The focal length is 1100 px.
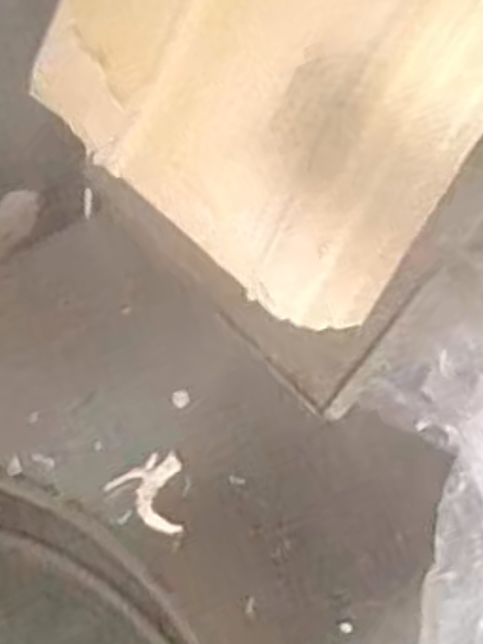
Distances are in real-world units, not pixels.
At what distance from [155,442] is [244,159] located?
283 mm

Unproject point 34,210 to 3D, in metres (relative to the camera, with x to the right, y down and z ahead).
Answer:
(-0.149, -0.082, 0.818)

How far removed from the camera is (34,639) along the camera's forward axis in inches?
33.99

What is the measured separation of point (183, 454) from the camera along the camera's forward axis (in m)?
0.670

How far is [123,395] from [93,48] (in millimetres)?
272

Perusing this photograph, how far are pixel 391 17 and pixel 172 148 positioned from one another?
114mm

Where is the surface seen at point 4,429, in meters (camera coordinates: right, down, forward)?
(-0.139, 0.062, 0.693)

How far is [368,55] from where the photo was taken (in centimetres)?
39.2

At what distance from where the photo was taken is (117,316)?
2.503 ft

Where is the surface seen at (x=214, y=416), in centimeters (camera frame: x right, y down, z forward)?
(-1.6, 5.6, 68.9)

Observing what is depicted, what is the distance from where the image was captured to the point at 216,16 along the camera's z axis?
17.38 inches

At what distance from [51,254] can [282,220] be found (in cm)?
43.6

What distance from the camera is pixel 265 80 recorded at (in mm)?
422

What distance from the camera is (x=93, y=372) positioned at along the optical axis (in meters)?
0.726

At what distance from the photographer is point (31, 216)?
32.25 inches

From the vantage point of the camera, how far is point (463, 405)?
0.548 m

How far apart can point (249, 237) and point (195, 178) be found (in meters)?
0.038

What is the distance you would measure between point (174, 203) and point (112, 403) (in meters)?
0.264
